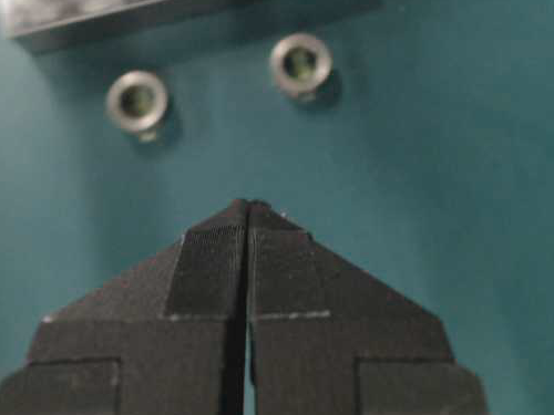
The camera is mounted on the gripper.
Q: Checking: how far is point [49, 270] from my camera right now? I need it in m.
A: 0.313 m.
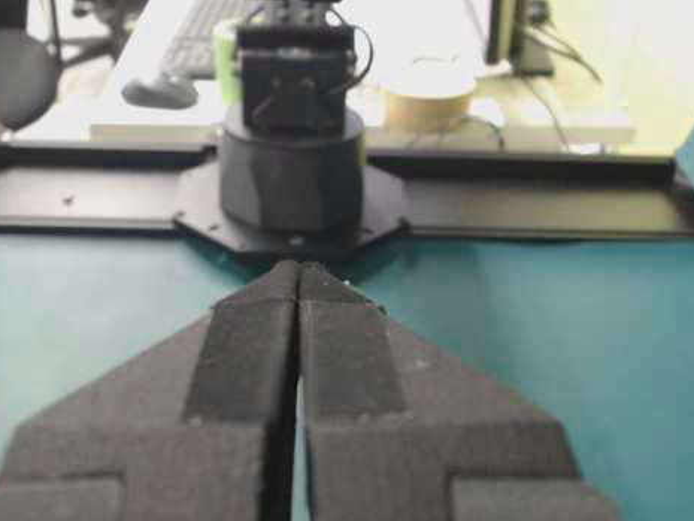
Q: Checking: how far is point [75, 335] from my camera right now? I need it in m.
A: 0.548 m.
